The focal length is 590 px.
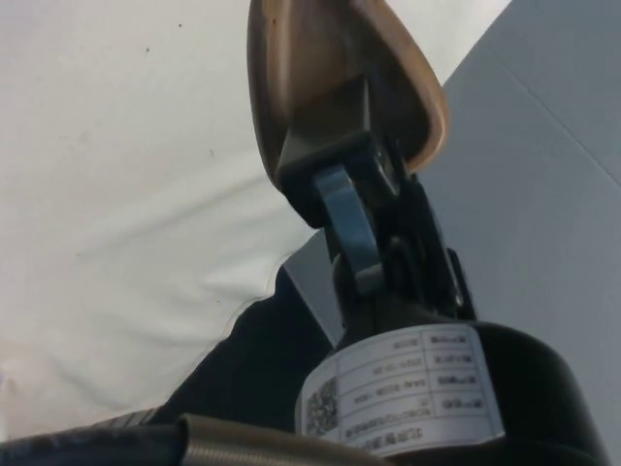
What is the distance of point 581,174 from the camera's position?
119.6cm

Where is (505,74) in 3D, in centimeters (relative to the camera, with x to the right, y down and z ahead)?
(40.6, -35.7, 125.4)

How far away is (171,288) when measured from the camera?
0.76 metres

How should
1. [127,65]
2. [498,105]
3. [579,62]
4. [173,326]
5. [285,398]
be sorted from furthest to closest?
[285,398]
[498,105]
[579,62]
[173,326]
[127,65]

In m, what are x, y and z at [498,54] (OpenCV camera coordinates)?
(0.392, -0.398, 1.255)

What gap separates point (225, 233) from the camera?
28.17 inches

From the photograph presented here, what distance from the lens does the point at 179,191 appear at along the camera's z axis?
1.945 ft

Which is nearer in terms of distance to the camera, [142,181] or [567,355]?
[142,181]

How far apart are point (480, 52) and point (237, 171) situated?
86.2 cm

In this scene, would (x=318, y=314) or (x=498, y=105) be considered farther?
(x=318, y=314)

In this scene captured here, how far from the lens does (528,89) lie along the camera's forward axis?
1.23 metres

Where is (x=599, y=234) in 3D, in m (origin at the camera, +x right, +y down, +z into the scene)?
(0.577, -0.018, 1.198)

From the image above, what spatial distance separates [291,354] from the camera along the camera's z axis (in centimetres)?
163.0

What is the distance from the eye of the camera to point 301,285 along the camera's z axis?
1.73 metres

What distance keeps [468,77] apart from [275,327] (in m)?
0.82

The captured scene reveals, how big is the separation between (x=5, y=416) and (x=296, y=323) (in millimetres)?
962

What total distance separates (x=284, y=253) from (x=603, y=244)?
2.323 feet

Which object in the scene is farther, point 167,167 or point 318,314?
point 318,314

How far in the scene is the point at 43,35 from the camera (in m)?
0.38

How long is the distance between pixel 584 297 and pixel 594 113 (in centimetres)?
37.5

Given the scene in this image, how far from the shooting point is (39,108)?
41.9cm

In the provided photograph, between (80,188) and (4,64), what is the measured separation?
14.8cm

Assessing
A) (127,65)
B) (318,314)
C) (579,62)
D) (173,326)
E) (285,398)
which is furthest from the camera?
(318,314)
